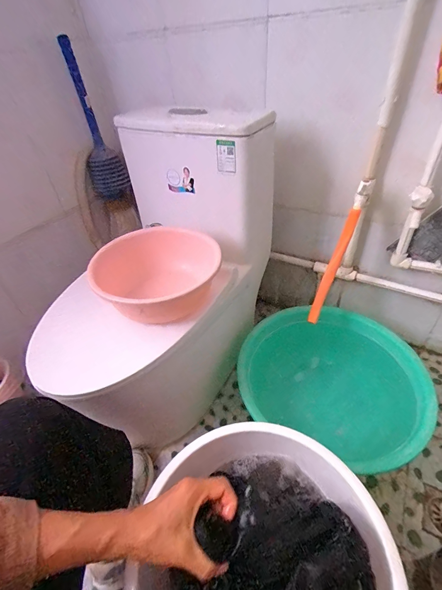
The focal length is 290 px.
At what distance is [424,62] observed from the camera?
0.595 metres

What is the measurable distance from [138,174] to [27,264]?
643mm

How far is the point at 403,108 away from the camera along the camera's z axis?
648mm

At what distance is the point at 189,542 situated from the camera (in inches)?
12.81

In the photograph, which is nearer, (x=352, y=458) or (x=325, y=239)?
(x=352, y=458)

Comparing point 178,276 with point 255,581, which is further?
point 178,276

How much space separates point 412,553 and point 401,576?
403mm

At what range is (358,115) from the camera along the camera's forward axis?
28.68 inches

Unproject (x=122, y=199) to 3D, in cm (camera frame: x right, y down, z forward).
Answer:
(-37.7, -36.5, 112.9)

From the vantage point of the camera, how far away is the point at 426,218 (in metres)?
0.743

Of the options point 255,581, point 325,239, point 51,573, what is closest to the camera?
point 51,573

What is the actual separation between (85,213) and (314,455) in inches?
42.13

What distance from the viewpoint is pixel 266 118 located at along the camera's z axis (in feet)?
2.123

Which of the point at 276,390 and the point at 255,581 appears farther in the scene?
the point at 276,390

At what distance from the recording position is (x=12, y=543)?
30.5 centimetres

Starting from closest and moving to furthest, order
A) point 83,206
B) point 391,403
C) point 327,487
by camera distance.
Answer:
point 327,487
point 391,403
point 83,206

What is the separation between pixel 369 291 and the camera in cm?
98.4

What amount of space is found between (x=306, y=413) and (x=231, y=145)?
0.673 metres

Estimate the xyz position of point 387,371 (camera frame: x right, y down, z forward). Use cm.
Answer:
(44.3, 20.5, 78.3)

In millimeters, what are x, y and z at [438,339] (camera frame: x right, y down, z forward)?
(711, 145, 959)

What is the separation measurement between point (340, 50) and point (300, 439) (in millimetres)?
810

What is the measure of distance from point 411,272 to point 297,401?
0.503 metres

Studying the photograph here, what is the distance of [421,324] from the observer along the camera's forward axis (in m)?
0.964
